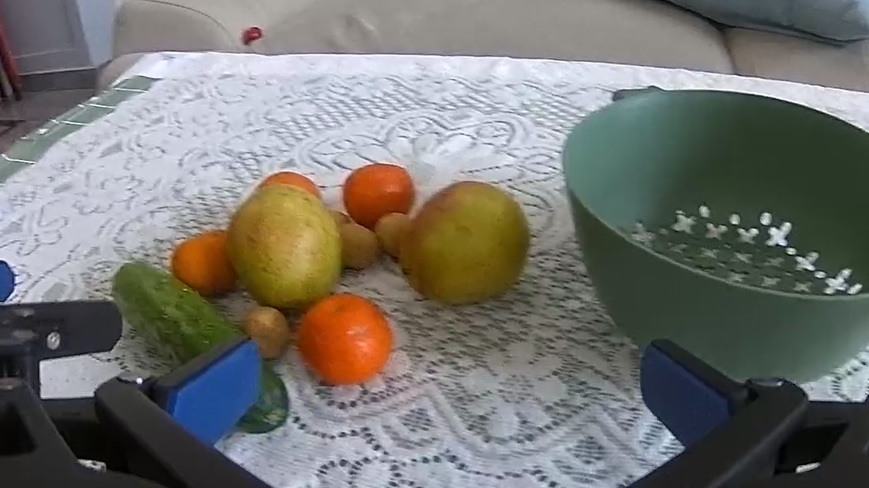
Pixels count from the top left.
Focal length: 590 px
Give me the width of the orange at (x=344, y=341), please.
Around 0.041 metres.
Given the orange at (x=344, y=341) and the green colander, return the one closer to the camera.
The orange.
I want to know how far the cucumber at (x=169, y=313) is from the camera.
Around 0.262 metres.
